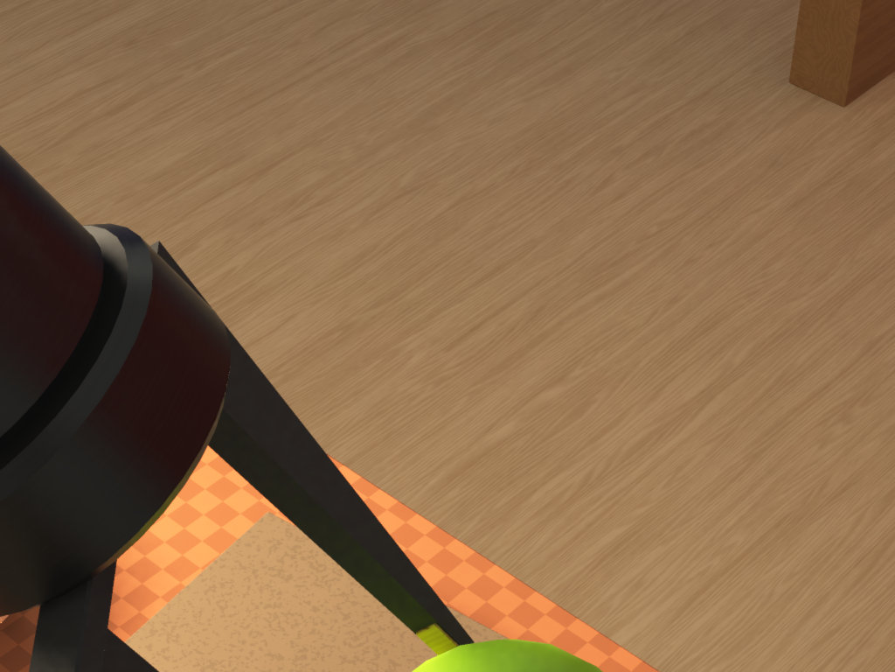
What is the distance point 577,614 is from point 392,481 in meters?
0.287

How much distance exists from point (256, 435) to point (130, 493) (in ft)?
0.280

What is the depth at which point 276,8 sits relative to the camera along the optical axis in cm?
312.5

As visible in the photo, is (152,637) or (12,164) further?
(152,637)

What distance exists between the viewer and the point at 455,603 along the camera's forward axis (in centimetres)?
93.5

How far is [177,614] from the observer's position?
35.30 inches

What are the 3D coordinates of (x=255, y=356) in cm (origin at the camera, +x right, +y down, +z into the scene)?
(-23.7, 2.5, 247.9)

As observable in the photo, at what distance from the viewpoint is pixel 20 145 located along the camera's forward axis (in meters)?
2.826

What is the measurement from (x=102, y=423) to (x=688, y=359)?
2.195 meters

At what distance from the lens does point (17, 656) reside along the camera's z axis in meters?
0.906

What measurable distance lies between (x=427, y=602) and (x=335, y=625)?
17.91 inches

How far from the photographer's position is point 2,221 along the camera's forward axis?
315 millimetres

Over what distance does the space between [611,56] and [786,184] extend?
39.7 cm

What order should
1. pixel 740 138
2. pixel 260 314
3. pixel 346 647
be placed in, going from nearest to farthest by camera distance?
1. pixel 346 647
2. pixel 260 314
3. pixel 740 138

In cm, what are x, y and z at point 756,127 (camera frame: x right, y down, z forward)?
(44.5, -30.0, 288.6)

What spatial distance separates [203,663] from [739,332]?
1.727 m

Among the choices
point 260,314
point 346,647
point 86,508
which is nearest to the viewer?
point 86,508

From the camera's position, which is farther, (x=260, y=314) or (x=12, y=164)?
(x=260, y=314)

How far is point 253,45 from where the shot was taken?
3041 millimetres

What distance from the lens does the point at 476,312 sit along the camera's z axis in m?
2.551

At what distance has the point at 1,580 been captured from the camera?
32.8 centimetres

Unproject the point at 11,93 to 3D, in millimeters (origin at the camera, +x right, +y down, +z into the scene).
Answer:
(-637, -355, 2930)

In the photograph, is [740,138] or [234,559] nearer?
[234,559]
